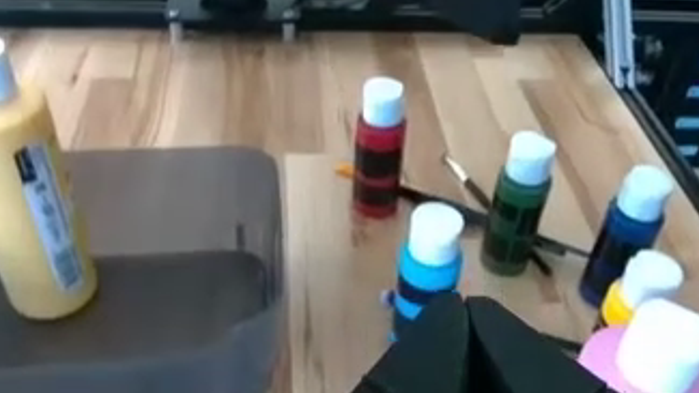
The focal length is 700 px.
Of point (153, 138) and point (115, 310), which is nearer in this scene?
point (115, 310)

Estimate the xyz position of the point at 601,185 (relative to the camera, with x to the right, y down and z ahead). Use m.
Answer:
(0.202, -0.009, 0.544)

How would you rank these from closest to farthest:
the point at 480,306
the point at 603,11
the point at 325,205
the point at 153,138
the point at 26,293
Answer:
the point at 480,306 < the point at 26,293 < the point at 325,205 < the point at 153,138 < the point at 603,11

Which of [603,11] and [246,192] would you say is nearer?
[246,192]

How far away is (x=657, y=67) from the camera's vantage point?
75.8 centimetres

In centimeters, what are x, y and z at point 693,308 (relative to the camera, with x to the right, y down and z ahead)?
(23.1, 7.5, 44.8)

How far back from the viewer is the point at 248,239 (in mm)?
467

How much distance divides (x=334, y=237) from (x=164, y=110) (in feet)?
0.676

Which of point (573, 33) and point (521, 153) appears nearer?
point (521, 153)

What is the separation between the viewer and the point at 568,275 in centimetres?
46.7

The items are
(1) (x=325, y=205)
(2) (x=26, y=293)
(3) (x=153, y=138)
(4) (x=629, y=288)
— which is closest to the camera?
(4) (x=629, y=288)

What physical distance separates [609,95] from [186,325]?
0.449 meters

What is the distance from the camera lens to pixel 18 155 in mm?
352

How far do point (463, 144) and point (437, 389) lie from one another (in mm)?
518

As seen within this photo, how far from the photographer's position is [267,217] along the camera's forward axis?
0.430m

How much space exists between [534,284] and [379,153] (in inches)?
5.39

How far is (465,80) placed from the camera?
0.655m

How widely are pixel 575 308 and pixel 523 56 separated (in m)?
0.332

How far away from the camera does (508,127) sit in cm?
60.2

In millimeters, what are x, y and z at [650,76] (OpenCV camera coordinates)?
(341, -136, 766)

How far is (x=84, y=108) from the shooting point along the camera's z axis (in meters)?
0.596

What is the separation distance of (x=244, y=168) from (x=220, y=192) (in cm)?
2.5

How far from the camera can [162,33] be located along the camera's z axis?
69.6 centimetres
